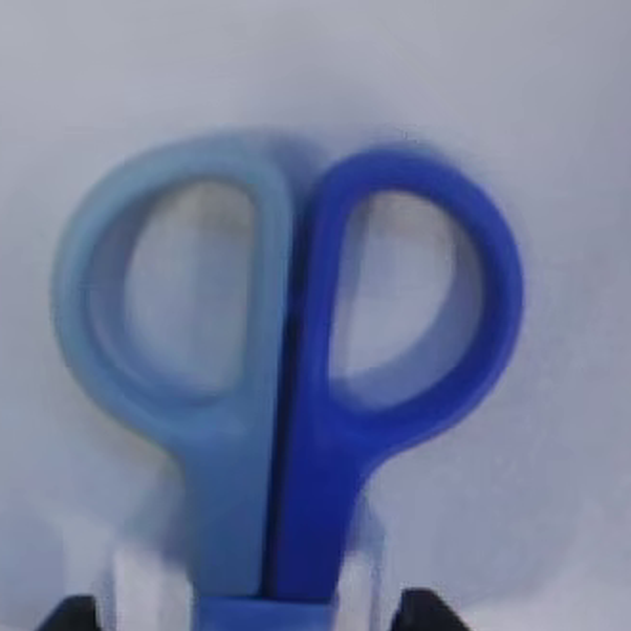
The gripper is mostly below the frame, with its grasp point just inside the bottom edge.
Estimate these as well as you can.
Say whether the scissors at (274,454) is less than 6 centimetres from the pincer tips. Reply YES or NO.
YES.
